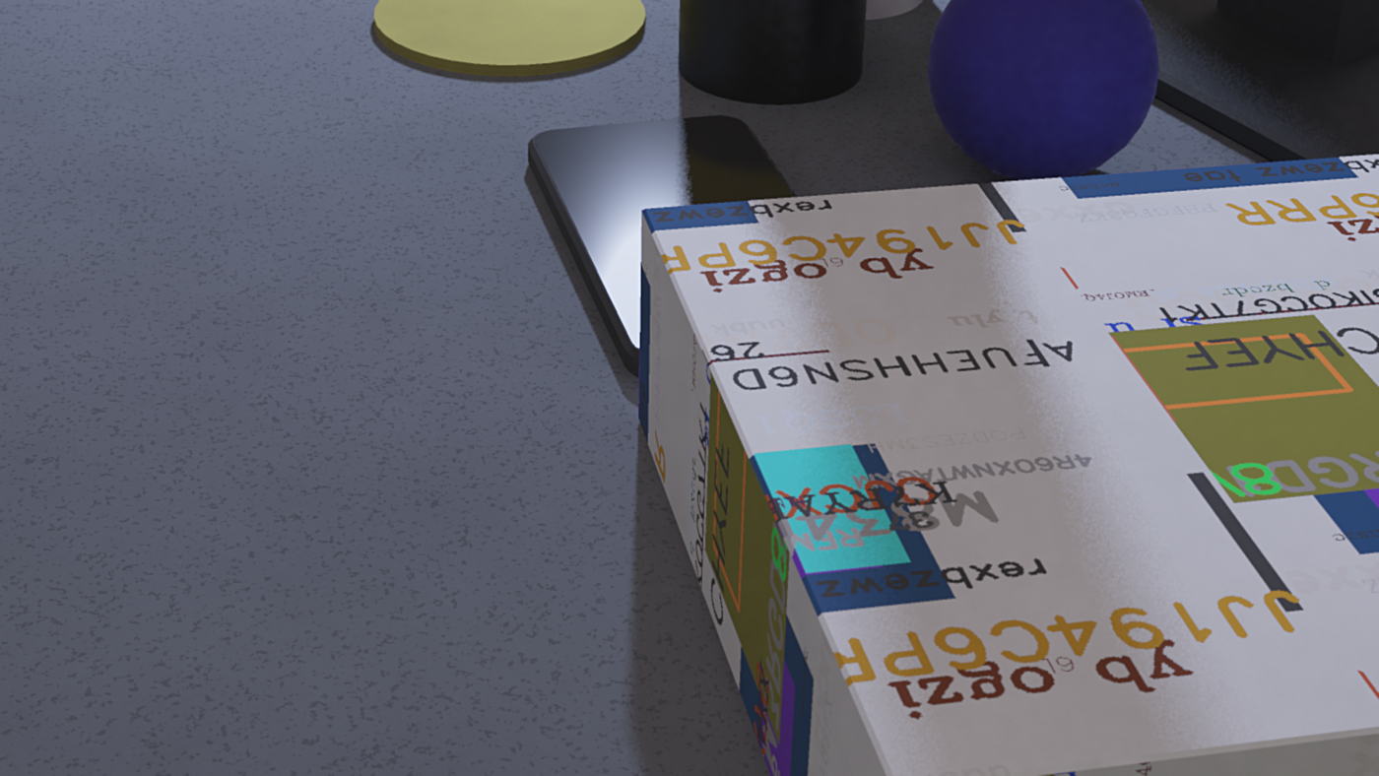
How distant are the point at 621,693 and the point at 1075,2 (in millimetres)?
272

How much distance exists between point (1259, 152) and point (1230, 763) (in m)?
0.37

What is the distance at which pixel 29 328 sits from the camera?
611 millimetres

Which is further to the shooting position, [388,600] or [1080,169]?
[1080,169]

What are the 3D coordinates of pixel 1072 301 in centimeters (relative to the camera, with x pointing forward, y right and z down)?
(51.4, 8.3, -1.9)

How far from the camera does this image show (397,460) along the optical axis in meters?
0.56

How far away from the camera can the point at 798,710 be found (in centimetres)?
43.5

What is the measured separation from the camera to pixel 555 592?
0.52m

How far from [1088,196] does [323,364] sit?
7.69 inches

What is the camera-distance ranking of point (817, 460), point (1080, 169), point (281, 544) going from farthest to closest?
point (1080, 169) > point (281, 544) > point (817, 460)

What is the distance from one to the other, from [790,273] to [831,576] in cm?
11.6

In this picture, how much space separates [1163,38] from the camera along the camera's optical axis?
773mm

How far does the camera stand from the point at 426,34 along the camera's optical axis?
77.6cm

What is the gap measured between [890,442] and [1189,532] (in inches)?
2.39

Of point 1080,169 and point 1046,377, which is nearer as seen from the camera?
point 1046,377

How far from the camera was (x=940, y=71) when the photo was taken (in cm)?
67.8

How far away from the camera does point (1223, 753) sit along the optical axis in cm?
38.4

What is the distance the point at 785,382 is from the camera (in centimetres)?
48.1

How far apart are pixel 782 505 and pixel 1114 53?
0.27 metres

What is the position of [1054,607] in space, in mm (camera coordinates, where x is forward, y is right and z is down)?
(417, 64, 39)

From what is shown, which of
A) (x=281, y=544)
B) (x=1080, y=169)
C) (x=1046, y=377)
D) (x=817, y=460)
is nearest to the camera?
(x=817, y=460)

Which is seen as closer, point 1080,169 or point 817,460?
point 817,460

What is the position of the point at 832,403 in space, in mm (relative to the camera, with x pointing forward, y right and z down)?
(475, 29, 3)
